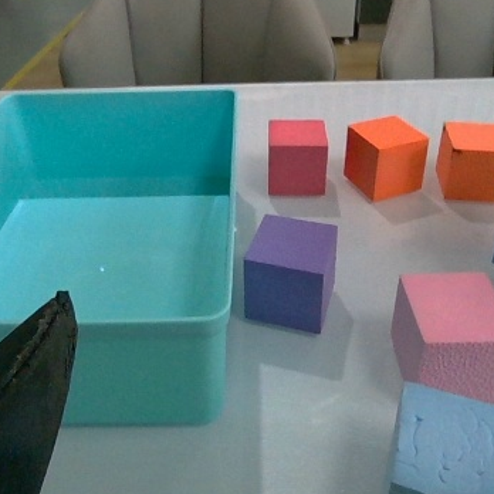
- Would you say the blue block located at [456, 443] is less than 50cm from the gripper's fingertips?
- Yes.
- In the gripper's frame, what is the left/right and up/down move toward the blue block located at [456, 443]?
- Right 9.7cm / down 18.5cm.
